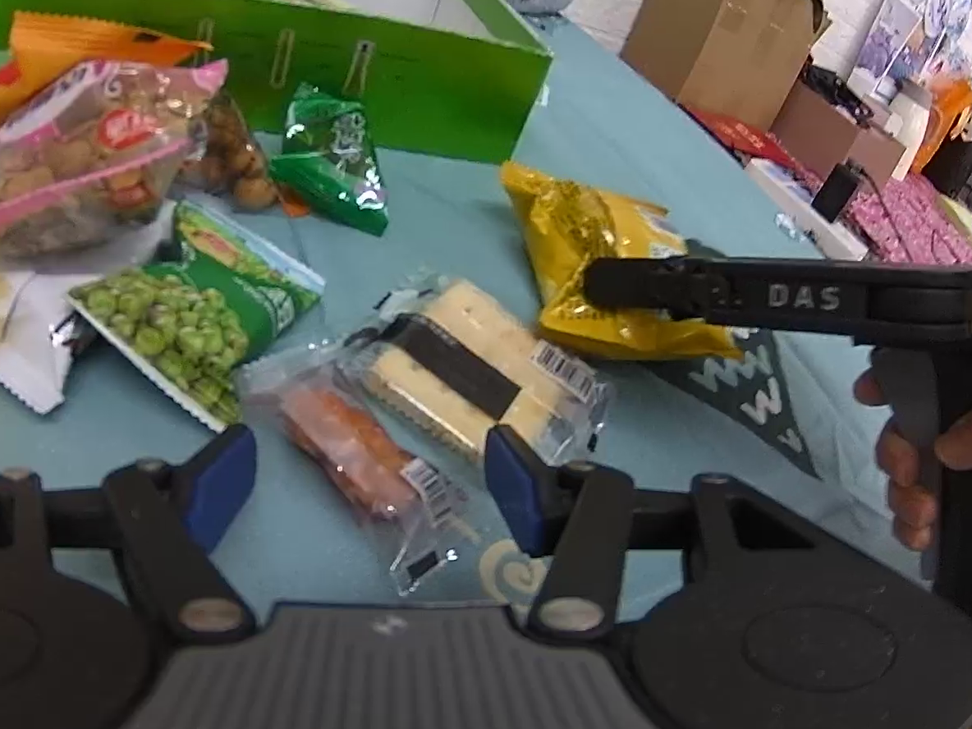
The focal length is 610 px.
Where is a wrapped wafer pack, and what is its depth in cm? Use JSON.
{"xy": [474, 367], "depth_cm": 19.7}
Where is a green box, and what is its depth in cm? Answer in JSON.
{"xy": [294, 71], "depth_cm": 27.0}
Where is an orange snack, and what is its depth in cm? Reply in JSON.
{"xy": [351, 457], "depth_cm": 15.9}
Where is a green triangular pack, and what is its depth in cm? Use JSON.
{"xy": [335, 162], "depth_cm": 24.2}
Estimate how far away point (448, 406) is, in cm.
18.5
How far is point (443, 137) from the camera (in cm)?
30.9
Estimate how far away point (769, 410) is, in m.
0.238
